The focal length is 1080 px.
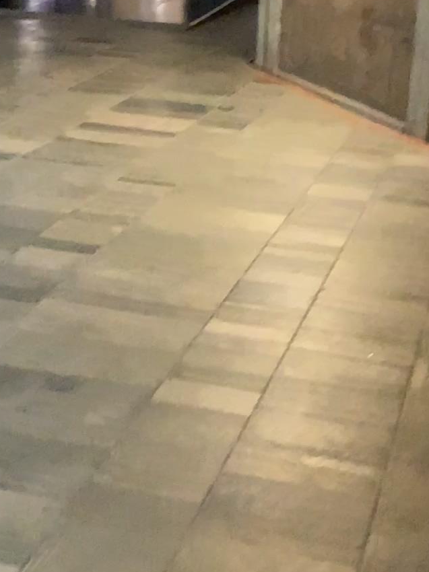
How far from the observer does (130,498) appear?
2713 millimetres

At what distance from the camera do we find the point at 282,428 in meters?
3.08

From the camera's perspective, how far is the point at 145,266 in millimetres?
4152

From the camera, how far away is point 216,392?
3.25 meters

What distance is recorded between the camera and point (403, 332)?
3719 mm

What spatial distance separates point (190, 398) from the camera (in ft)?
10.5
